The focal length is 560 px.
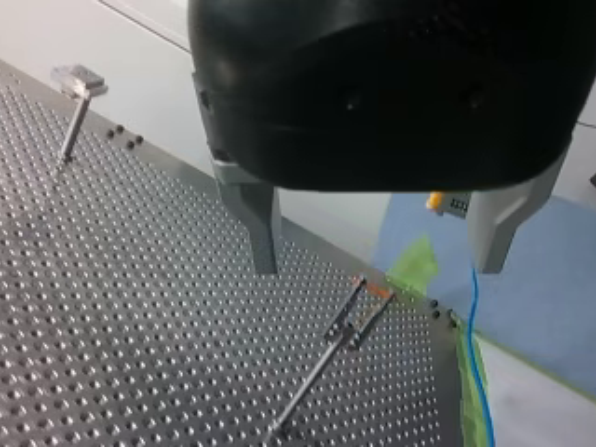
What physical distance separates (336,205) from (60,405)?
37.75 inches

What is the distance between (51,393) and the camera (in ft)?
1.36

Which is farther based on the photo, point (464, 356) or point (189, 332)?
point (464, 356)

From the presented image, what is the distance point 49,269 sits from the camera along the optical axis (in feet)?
1.71

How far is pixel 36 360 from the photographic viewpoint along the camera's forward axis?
1.416 ft

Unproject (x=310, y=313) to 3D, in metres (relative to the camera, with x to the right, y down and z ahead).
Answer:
(0.014, 0.107, 0.665)

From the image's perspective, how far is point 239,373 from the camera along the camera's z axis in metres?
0.52

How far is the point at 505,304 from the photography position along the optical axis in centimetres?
103.5

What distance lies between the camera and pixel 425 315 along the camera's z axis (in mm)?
806

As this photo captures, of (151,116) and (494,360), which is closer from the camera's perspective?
(494,360)

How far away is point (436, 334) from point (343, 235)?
59.1 centimetres

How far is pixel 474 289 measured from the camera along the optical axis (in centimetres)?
98.8

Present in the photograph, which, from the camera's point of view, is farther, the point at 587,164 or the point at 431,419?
the point at 587,164

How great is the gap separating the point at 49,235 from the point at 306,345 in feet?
0.91

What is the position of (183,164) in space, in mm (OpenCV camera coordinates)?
(-164, -84, 829)

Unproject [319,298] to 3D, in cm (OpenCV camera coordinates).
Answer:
(2.7, 9.4, 70.2)

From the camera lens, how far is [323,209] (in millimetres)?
1328

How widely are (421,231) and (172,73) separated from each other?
631 millimetres

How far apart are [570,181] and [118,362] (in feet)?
4.13

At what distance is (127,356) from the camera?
477mm

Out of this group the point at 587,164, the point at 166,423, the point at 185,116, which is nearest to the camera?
the point at 166,423

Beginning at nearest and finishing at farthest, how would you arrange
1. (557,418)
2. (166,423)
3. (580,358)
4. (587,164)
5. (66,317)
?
(166,423)
(66,317)
(557,418)
(580,358)
(587,164)

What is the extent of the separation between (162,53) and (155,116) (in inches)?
5.47
